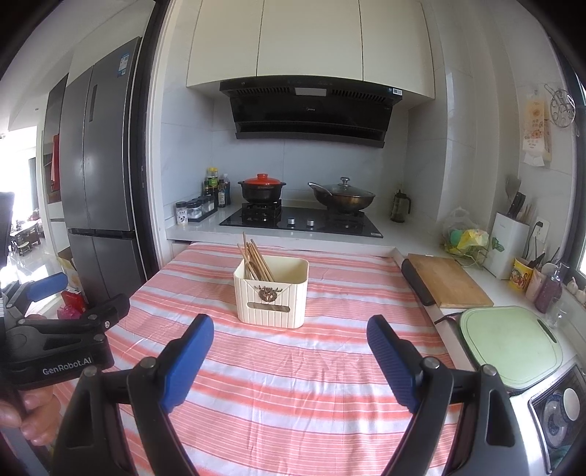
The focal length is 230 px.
When the red-lidded pot @ x=261, y=189 is moved over to the wooden cutting board @ x=448, y=283, does it end up farther from the camera or closer to it? Answer: Closer.
Which side of the image would the wooden cutting board @ x=448, y=283 move toward on its way to the red-lidded pot @ x=261, y=189, the left or the right? Answer: Left.
In the wrist camera image, which vertical direction is the red-lidded pot @ x=261, y=189 from the wooden cutting board @ x=448, y=283? Reply with down or up. Answer: Up.
Does the red-lidded pot @ x=261, y=189 measure more than 4.7 inches in width? Answer: Yes.
